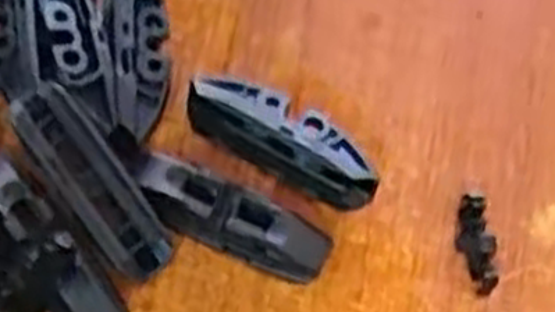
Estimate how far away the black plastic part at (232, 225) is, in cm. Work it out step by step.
Opposite edges: (133, 168), (328, 256)
Real size ≈ 7.2 cm
Size in pixels = sqrt((328 - 133)^2 + (256 - 168)^2) = 214 px
Focal length ≈ 1100 px
Depth = focal length * real size / size in pixels = 1100 * 7.2 / 214 = 37.0 cm
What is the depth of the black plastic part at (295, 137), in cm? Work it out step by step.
Opposite edges: (189, 84), (378, 188)
Real size ≈ 7.4 cm
Size in pixels = sqrt((378 - 189)^2 + (188 - 84)^2) = 216 px
Depth = focal length * real size / size in pixels = 1100 * 7.4 / 216 = 37.7 cm
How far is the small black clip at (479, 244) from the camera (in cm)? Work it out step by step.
Opposite edges: (463, 194), (489, 295)
Real size ≈ 3.5 cm
Size in pixels = sqrt((489 - 463)^2 + (295 - 194)^2) = 104 px
Depth = focal length * real size / size in pixels = 1100 * 3.5 / 104 = 37.0 cm
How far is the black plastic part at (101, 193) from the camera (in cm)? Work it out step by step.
Opposite edges: (28, 91), (154, 275)
Real size ≈ 7.5 cm
Size in pixels = sqrt((154 - 28)^2 + (275 - 91)^2) = 223 px
Depth = focal length * real size / size in pixels = 1100 * 7.5 / 223 = 37.0 cm
